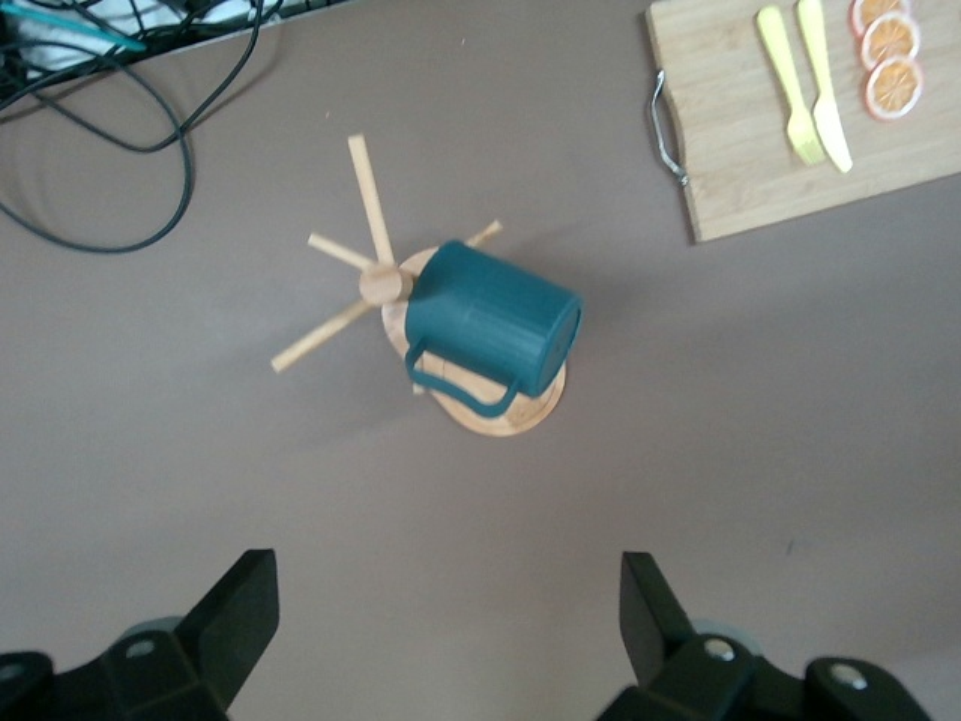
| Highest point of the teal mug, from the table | 26 cm |
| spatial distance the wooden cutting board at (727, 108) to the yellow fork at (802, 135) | 8 cm |
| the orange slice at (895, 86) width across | 6 cm |
